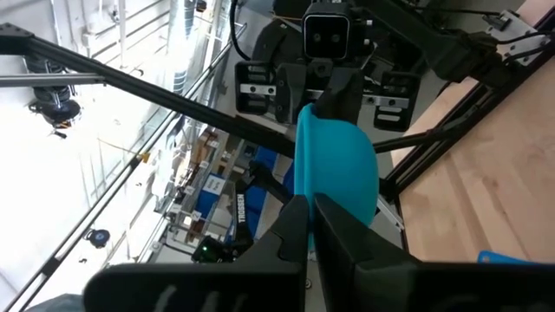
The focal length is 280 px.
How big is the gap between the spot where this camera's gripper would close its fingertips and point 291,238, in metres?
0.04

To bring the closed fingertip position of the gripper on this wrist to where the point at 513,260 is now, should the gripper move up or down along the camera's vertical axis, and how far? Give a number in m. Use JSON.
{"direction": "down", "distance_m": 0.133}

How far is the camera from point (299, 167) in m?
0.15

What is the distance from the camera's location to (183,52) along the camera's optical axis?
4.39m

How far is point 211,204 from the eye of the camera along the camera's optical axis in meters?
3.31

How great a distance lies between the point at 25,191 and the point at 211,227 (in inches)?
71.40

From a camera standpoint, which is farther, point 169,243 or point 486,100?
point 169,243

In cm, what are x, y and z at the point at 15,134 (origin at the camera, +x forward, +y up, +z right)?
(234.8, 19.7, -222.9)

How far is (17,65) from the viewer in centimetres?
218.6

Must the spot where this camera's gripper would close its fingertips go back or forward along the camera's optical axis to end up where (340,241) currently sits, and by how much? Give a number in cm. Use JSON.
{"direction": "back", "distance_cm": 4.2}

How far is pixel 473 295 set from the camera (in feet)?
0.12

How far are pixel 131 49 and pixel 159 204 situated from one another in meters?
2.19

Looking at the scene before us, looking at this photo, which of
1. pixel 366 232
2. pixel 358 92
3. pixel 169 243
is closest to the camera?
pixel 366 232

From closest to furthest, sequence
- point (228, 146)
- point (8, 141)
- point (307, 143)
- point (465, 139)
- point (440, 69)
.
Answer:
point (307, 143), point (440, 69), point (465, 139), point (8, 141), point (228, 146)

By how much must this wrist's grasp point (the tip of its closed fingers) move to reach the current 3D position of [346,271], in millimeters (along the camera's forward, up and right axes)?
(-46, -7, 5)

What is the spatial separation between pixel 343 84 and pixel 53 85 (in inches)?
26.82

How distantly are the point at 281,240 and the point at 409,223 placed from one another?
70.5 centimetres

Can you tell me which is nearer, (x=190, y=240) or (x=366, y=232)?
(x=366, y=232)

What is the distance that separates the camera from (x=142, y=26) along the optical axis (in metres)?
3.48

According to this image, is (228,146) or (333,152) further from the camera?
(228,146)

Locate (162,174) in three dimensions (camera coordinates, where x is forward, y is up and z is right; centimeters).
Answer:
(428.4, -25.5, -177.9)

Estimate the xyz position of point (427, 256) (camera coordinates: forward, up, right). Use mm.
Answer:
(586, -206, 312)

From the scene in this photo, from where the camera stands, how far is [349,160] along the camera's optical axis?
121 millimetres

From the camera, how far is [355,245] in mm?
65

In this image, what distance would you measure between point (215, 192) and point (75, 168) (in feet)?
5.34

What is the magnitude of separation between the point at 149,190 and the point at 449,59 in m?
4.42

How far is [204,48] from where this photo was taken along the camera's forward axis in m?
4.94
